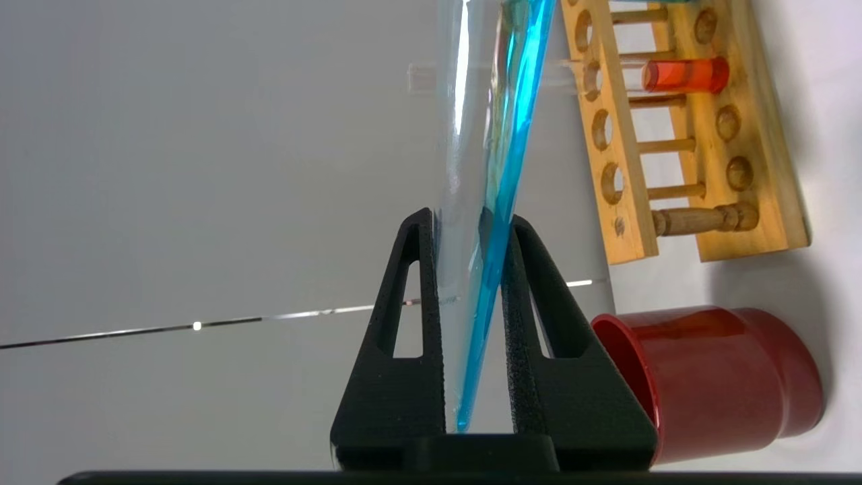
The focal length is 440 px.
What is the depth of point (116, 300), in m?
0.42
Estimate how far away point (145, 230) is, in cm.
43.1
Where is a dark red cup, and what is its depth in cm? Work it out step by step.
Location: (727, 376)
Edges: (699, 307), (721, 454)
Size in pixels = √((721 − 699)² + (454 − 307)²) = 149 px
Actual size ≈ 7.4 cm
Distance = focal length × actual size / size in pixels = 440 × 7.4 / 149 = 21.9 cm
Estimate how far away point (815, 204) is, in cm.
20.8
